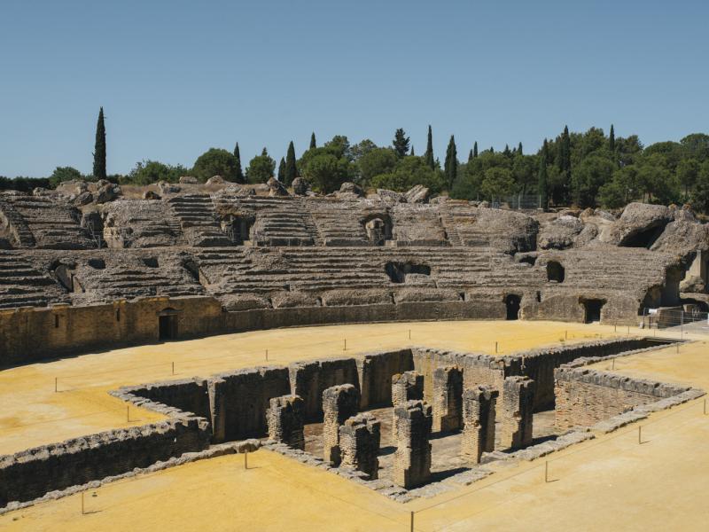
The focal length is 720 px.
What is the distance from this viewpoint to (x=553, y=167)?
63.2 metres

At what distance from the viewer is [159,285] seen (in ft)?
95.0

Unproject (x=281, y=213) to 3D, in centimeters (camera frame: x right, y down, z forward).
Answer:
(-403, -291, 3953)

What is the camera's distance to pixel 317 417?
71.9 feet

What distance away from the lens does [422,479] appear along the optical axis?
15.7 m

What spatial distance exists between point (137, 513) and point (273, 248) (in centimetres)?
2477

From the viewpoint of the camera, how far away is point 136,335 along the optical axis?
26.7 metres

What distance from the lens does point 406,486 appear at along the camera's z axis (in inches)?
605

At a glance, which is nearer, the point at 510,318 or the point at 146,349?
the point at 146,349

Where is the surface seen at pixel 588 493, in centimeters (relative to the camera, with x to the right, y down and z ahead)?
(389, 378, 1193)

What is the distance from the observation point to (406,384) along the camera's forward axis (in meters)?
19.8

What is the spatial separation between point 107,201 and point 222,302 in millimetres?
13949

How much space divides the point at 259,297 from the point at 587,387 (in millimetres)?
14986

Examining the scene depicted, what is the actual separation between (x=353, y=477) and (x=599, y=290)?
78.9ft

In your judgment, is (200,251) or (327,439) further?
(200,251)

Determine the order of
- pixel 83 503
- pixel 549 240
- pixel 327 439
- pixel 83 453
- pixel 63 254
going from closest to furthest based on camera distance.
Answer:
pixel 83 503, pixel 83 453, pixel 327 439, pixel 63 254, pixel 549 240

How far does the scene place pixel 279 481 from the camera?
40.4 ft

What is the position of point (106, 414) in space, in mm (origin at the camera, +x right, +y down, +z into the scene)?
(-5805, 3479, 16797)

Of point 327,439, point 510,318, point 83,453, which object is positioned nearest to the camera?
point 83,453

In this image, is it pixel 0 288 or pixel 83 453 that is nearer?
pixel 83 453

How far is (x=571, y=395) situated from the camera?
68.7ft

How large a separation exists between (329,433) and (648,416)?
24.5ft

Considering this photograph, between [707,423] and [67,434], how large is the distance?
46.0 ft
